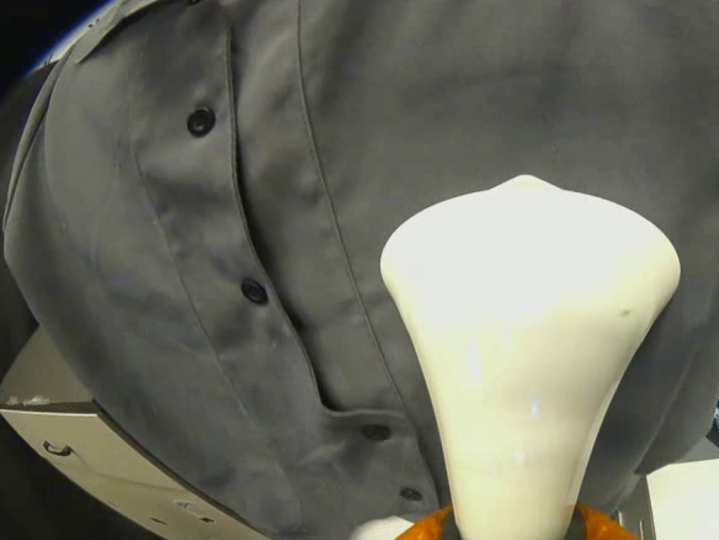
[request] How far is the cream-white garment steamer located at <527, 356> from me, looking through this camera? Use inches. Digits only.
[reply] 4.1
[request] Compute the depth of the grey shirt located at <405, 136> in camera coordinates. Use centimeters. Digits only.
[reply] 15.6
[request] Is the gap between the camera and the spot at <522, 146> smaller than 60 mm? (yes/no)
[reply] No
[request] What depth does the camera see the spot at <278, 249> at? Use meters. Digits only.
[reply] 0.189
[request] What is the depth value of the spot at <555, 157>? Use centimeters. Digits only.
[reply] 14.0
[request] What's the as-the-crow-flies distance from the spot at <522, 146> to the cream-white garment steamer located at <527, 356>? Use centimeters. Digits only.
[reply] 9.7
